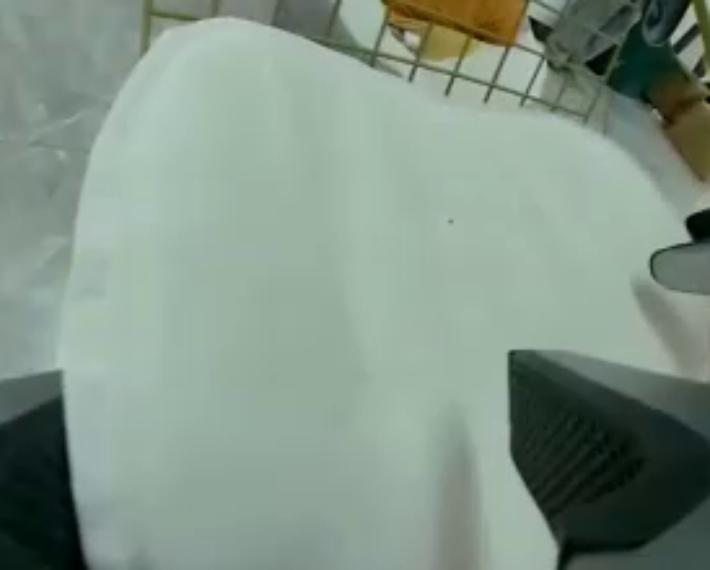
nearest to cam (point (682, 86)|point (439, 58)):
point (439, 58)
nearer the camera, point (607, 123) or point (14, 319):
point (14, 319)
point (81, 104) z distance from camera:
60.8 centimetres
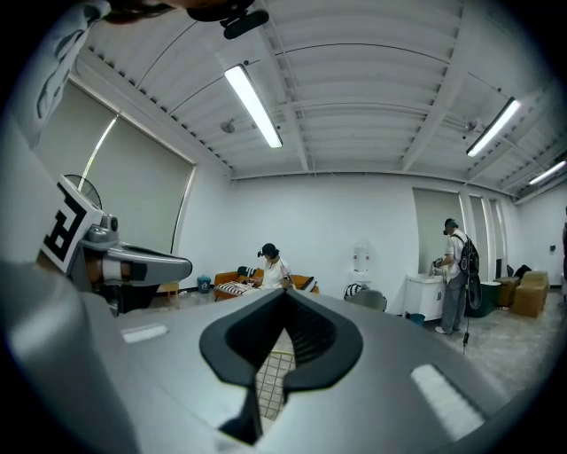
nearest to cam (the orange wooden sofa near (306, 282)|point (196, 277)):
the orange wooden sofa near (306, 282)
nearer the camera, point (235, 157) or point (400, 173):
point (400, 173)
point (190, 240) z distance from camera:
222.8 centimetres
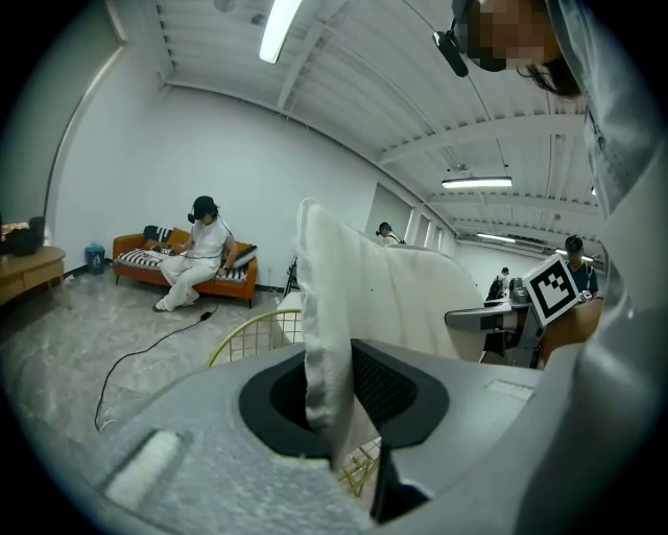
nearer the camera, point (289, 175) or the orange sofa near (238, 288):
the orange sofa near (238, 288)
point (308, 146) z distance from camera:
210.4 centimetres
